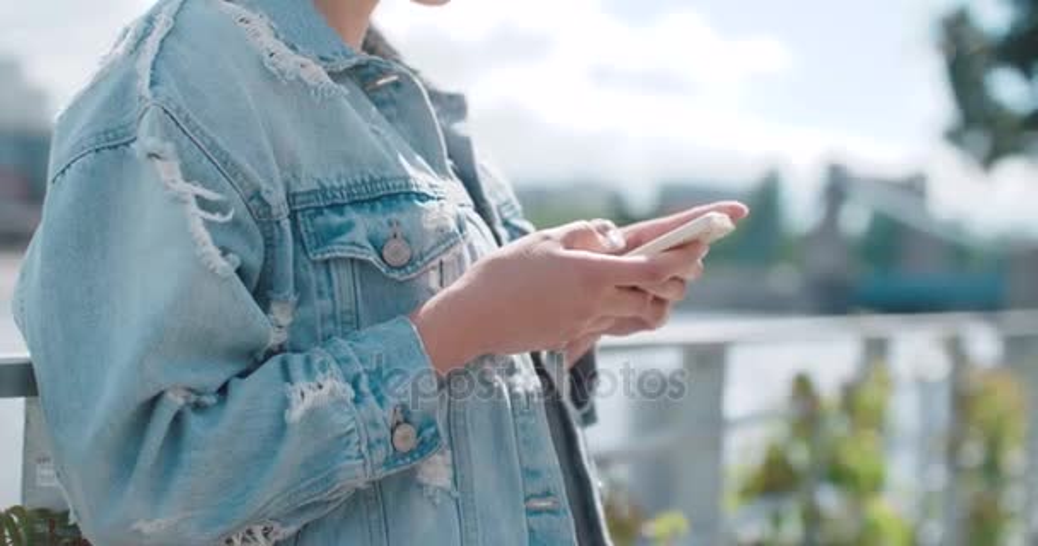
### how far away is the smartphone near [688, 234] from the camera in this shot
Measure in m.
1.126 metres.

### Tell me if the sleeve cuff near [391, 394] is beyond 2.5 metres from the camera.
No.

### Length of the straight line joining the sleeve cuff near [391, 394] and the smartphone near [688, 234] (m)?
0.208 metres.

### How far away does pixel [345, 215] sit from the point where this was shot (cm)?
109.8 centimetres.

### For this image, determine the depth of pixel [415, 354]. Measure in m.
1.074 metres.

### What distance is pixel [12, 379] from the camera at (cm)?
116.1 centimetres.

